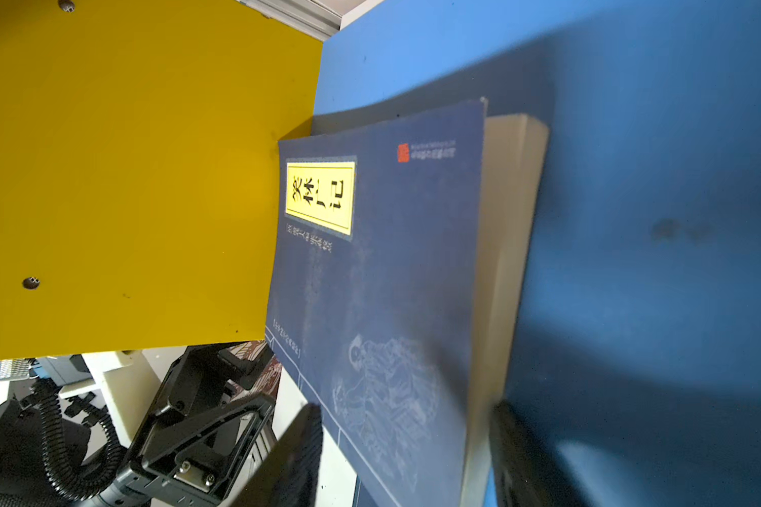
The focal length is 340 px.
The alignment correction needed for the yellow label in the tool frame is 4.3 cm to the left and 2.2 cm up.
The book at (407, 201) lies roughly 6.1 cm from the fingertips.
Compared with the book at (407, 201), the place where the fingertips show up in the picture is lower.
